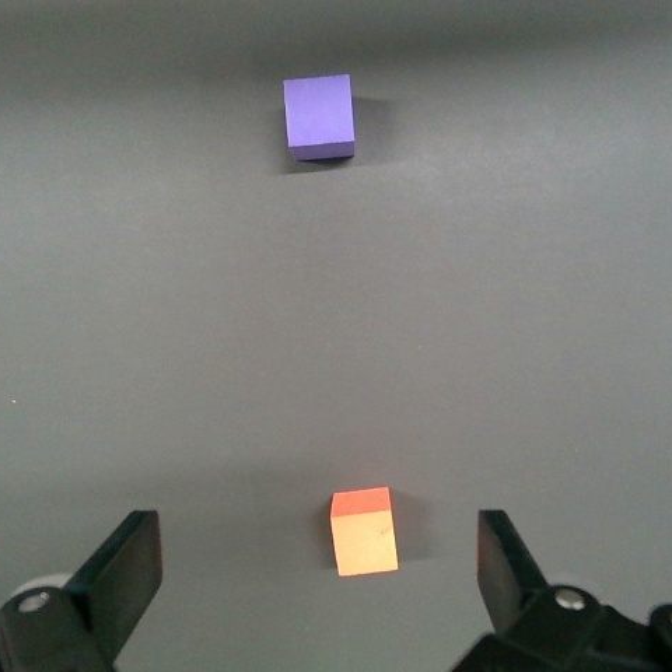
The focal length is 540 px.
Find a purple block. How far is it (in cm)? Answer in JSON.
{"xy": [321, 115], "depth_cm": 49.8}
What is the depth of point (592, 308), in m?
0.57
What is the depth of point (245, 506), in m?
0.60
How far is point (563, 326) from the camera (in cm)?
56.8
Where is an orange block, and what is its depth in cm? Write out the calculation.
Location: (366, 529)
Endpoints: (358, 491), (367, 573)
Span in the image = sqrt((367 - 358)^2 + (573 - 491)^2) = 82 px
Actual span ≈ 8.2 cm
Depth = focal length * actual span / span in the image = 540 * 8.2 / 82 = 54.0 cm
